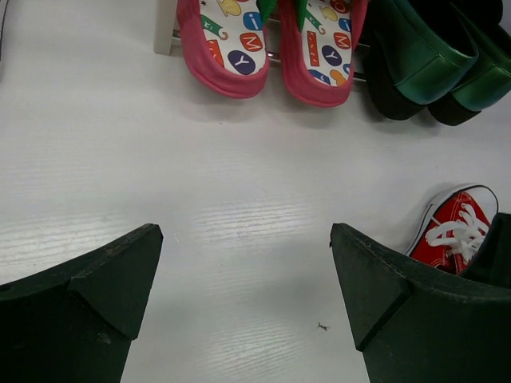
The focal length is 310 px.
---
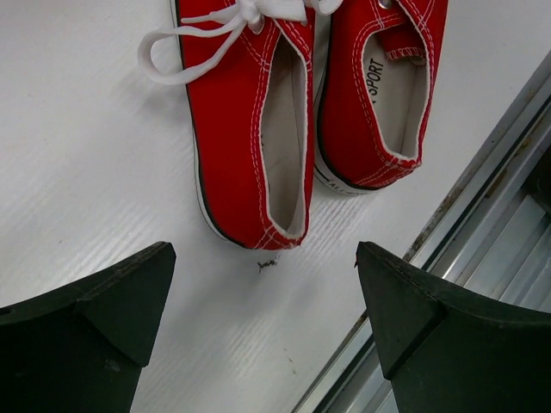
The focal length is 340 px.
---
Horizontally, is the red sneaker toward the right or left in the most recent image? Right.
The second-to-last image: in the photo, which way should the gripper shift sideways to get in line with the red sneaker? Right.
